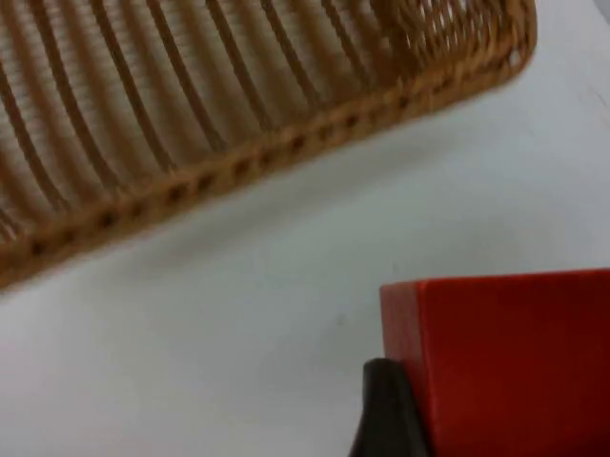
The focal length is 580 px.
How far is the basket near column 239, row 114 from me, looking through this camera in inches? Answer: The basket near column 239, row 114 sits about 17.4 inches away.
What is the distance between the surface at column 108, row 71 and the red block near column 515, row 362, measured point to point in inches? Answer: Best guess: 16.7 inches.
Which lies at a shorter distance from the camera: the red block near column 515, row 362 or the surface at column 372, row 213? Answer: The red block near column 515, row 362.
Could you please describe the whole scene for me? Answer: A brown woven-looking basket with dark ribs inside sits on a pale, whitish surface, partly out of view at the upper left. At the lower right there is a bright red, box-shaped object with a black piece beside it, which may be part of the gripper. The picture is somewhat blurry.
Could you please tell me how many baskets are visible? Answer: There is one basket in view.
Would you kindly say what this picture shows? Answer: It shows a close view of a brown basket and a red block-like object on a pale surface, with a black piece at the bottom edge.
